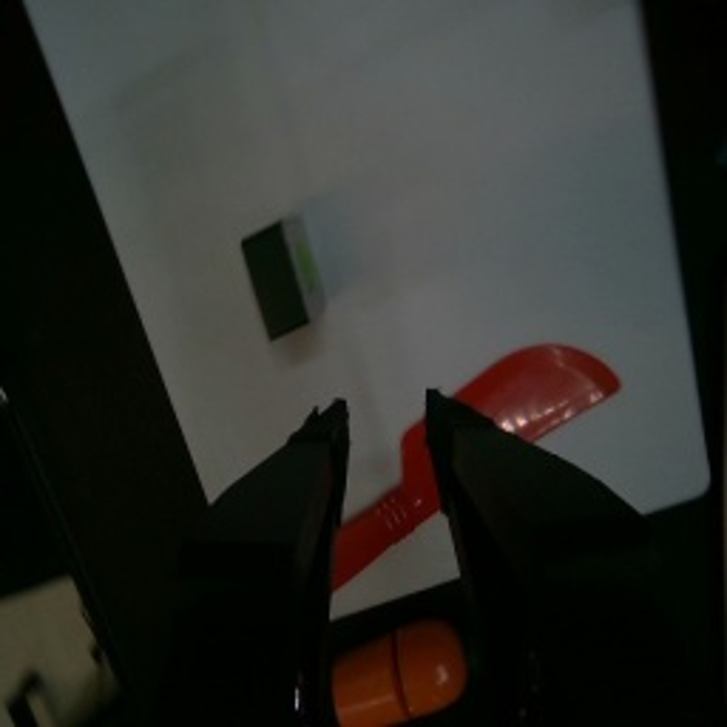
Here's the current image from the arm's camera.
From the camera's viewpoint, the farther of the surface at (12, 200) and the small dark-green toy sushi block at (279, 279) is the surface at (12, 200).
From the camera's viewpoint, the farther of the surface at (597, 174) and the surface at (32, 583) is the surface at (32, 583).
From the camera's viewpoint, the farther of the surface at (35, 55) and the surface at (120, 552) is the surface at (120, 552).
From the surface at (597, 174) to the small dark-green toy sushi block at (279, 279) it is 15cm.
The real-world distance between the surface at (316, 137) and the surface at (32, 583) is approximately 28cm.
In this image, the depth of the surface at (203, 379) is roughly 25cm.
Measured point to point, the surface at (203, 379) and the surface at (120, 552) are 11cm apart.
